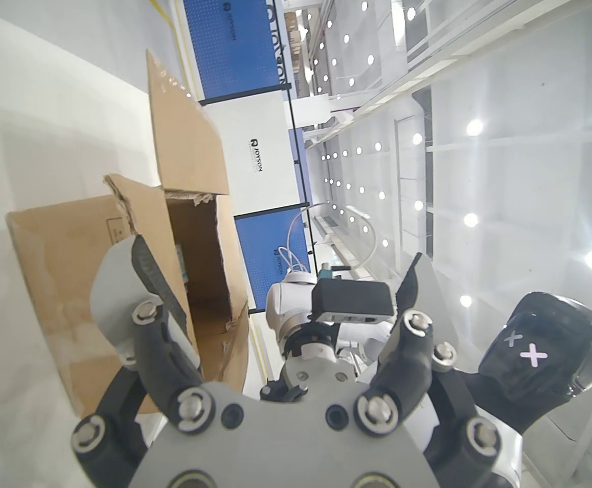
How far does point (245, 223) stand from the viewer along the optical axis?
3304mm

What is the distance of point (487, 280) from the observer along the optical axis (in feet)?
14.27

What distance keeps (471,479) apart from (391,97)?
624.2 centimetres

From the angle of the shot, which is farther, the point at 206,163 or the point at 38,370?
the point at 206,163

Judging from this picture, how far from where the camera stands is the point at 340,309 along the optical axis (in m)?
0.20

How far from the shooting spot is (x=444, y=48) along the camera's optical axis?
3623mm

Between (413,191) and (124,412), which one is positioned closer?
(124,412)

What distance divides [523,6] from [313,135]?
488.8cm

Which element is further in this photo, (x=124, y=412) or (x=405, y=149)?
(x=405, y=149)

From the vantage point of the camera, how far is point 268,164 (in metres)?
3.01

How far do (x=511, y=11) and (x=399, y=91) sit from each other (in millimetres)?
2248

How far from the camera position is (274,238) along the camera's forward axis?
3396 mm

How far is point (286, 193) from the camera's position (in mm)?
3167

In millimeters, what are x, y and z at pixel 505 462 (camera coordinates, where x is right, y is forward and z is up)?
(347, 367, -360)

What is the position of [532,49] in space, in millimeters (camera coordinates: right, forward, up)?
(3165, 2989, 2591)

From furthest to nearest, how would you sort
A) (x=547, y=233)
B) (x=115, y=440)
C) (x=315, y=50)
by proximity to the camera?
(x=315, y=50) > (x=547, y=233) > (x=115, y=440)

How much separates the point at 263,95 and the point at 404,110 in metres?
3.87

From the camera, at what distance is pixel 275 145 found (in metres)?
2.94

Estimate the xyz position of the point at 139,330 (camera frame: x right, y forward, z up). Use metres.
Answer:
(-0.048, 0.073, -0.027)

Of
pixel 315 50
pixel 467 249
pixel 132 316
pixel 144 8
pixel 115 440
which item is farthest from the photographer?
pixel 315 50

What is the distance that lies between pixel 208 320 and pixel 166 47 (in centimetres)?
292.1

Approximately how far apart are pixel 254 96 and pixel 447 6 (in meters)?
3.52

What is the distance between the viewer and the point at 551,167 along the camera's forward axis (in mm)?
3170
